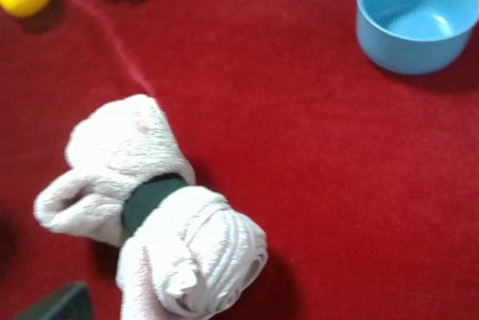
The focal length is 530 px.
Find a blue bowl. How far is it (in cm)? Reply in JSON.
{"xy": [417, 17], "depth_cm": 55.4}
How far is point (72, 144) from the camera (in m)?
0.422
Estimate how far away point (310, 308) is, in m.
0.403
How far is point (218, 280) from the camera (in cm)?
34.7
